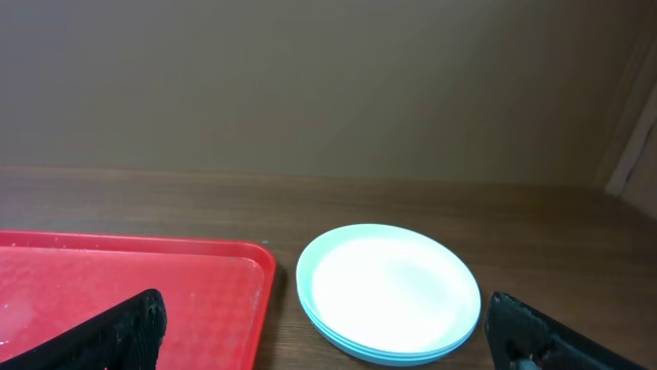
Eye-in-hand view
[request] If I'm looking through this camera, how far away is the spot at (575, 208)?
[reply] It's 556 millimeters away.
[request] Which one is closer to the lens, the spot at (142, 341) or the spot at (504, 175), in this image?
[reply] The spot at (142, 341), I think.
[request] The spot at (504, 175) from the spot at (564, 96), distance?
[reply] About 161 millimeters.
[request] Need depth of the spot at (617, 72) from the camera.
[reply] Approximately 537 millimeters.
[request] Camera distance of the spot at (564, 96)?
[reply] About 554 millimeters.
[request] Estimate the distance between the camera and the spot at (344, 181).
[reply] The spot at (344, 181) sits about 612 millimeters away.
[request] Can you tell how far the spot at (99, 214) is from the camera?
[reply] 484 millimeters or so.
